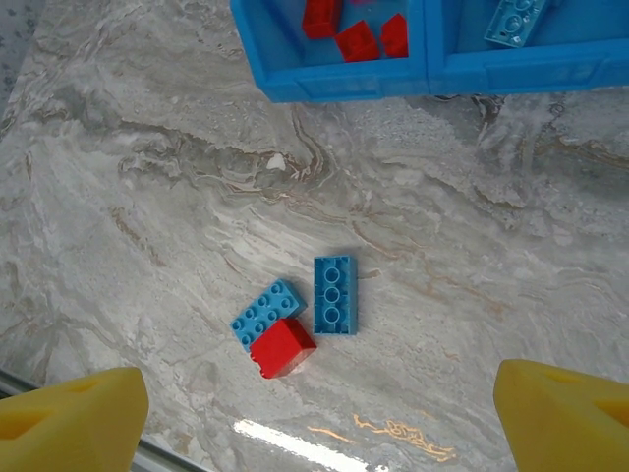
Width of the red lego located at (285, 344) greater than 3 cm?
Yes.
Guess how far the blue bin located at (577, 48) is from the lens.
Estimated at 25.1 cm.
What's your best estimate of how long the light blue lego located at (335, 272) is?
It comes to about 6.2 cm.
